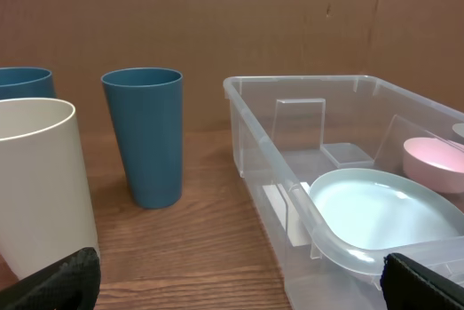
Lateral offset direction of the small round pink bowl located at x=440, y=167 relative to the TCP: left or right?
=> right
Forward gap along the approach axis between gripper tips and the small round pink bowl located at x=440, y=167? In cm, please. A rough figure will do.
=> ~25 centimetres
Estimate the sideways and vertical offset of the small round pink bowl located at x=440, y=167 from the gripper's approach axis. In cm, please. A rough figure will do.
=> right: 25 centimetres, then down: 10 centimetres
